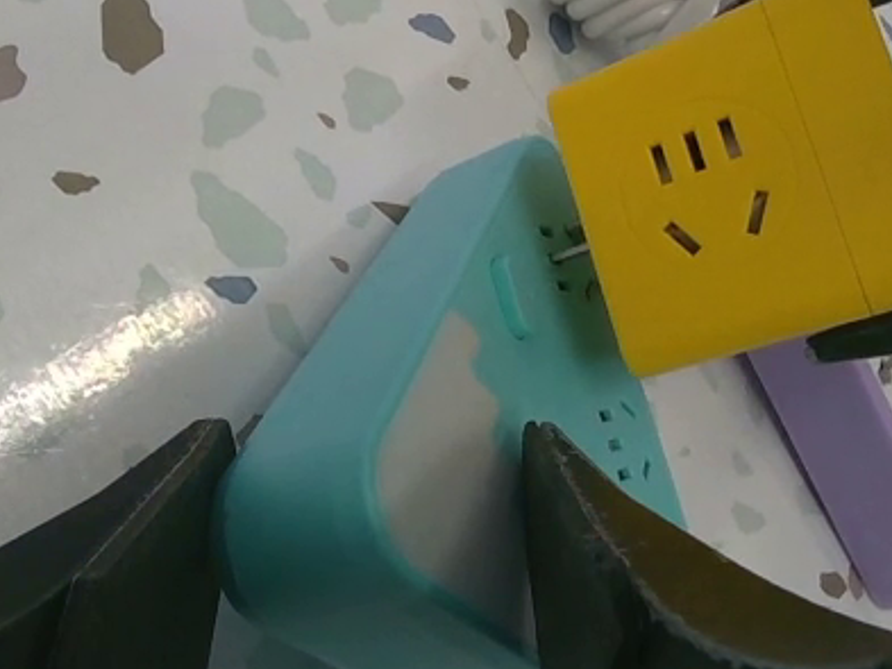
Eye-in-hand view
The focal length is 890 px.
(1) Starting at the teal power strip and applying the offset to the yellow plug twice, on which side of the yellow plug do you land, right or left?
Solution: right
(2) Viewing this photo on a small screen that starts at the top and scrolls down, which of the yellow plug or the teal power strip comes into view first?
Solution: the yellow plug
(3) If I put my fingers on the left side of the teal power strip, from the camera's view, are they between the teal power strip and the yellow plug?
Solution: no
